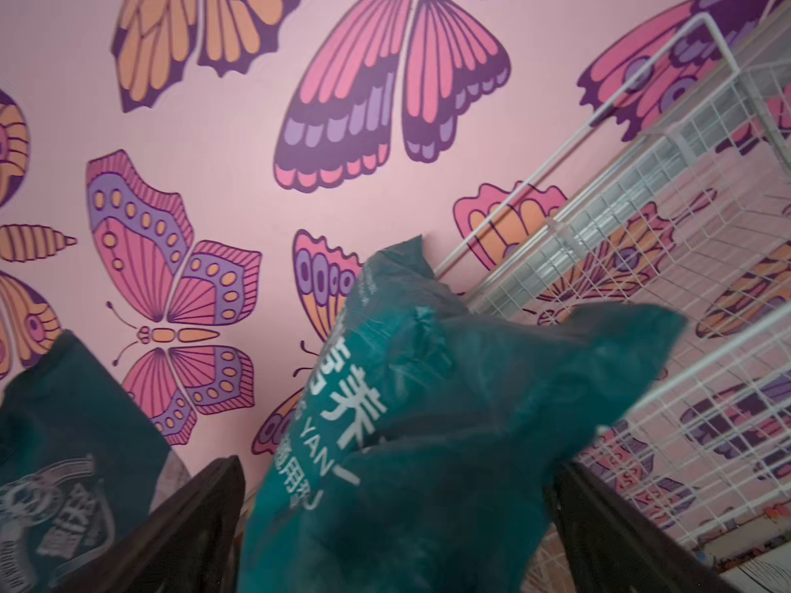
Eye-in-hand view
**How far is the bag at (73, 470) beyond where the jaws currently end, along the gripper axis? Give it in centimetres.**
5.0

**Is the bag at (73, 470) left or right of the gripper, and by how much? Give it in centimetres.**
left: 16.6

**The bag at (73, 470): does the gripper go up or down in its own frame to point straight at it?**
down

